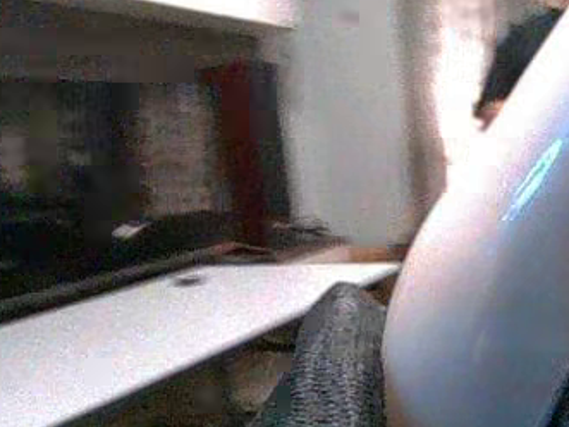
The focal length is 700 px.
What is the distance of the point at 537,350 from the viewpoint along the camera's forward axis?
0.066m

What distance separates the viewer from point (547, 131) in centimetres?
6.7

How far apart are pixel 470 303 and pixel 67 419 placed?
91.6cm

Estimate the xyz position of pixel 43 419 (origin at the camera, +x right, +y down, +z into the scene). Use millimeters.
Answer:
(-301, 261, 913)

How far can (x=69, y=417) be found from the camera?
2.967 ft

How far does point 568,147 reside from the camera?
0.214 feet

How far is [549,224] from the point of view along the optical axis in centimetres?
6.5

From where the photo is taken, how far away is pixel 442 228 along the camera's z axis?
0.242 feet

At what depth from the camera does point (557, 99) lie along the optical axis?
67 millimetres

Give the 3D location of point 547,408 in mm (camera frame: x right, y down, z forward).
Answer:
(27, 20, 67)

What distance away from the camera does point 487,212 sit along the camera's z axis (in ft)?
0.226

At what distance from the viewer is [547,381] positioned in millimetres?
66

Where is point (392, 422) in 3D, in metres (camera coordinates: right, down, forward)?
(0.012, 0.023, 0.075)
